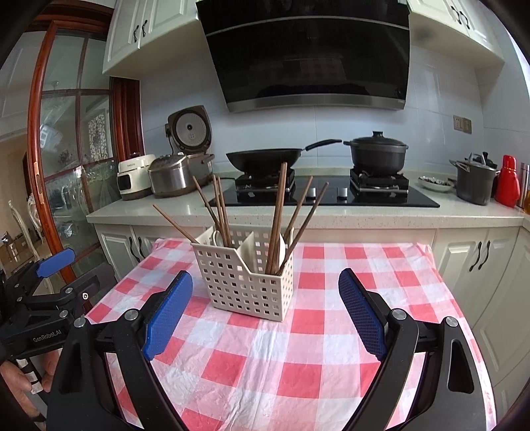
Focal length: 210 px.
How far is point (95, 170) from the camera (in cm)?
110.5
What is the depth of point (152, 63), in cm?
84.5
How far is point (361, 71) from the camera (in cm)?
66.1
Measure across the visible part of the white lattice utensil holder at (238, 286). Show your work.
Real span: about 16.0 cm
Opposite edges: (242, 225), (242, 313)
Span in pixels = 313 - 225 = 88 px
